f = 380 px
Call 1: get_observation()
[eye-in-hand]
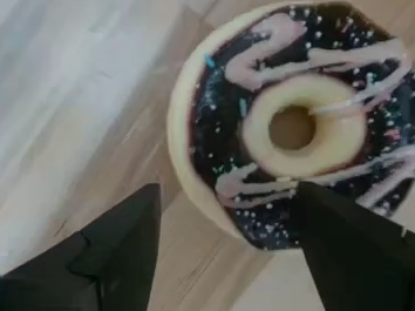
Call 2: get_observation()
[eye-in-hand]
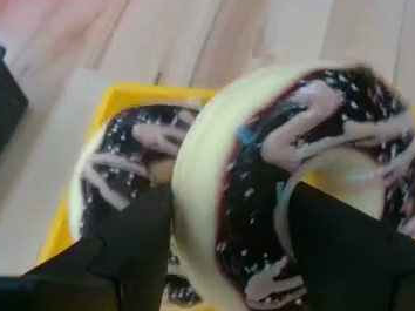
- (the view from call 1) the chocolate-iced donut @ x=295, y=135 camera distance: 0.12 metres
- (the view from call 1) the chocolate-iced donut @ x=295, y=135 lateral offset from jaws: Right: 0.02 metres
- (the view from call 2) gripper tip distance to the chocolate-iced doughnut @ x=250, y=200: 0.02 metres
